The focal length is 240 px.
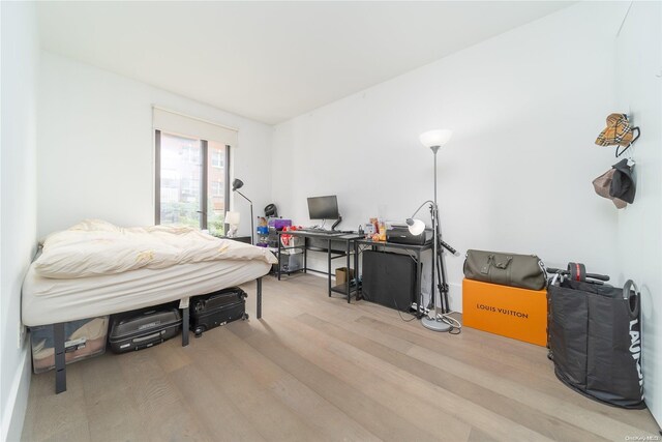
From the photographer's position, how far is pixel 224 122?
158 inches

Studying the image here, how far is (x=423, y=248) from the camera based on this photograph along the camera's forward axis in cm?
238

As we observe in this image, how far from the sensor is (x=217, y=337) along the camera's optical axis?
1.98 m

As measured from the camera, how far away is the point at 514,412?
1250mm

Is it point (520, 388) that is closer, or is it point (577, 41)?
point (520, 388)

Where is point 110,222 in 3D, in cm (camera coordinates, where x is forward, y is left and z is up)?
(298, 272, -1)

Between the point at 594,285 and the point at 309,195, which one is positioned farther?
the point at 309,195

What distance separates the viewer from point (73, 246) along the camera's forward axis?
1.53m

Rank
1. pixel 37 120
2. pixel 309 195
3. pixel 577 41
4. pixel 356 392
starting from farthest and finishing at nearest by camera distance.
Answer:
pixel 309 195 → pixel 37 120 → pixel 577 41 → pixel 356 392

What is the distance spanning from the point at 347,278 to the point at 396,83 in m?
2.49

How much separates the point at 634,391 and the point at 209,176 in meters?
4.72

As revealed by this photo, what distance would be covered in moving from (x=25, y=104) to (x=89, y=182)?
1501 millimetres

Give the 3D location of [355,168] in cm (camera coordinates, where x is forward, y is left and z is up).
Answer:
(347, -35, 76)

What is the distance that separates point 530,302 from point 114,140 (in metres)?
4.68

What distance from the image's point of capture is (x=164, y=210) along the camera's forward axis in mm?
3490

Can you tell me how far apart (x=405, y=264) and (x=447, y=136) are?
4.28 feet

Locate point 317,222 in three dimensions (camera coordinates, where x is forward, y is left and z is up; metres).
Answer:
(4.01, 0.23, -0.02)

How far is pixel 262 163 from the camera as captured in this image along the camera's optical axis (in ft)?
15.0

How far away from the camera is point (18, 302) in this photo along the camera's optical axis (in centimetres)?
125

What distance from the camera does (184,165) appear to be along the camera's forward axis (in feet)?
12.1

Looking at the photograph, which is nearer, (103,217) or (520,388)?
(520,388)

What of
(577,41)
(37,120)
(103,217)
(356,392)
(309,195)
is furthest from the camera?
(309,195)

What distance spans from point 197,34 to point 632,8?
3.32 m
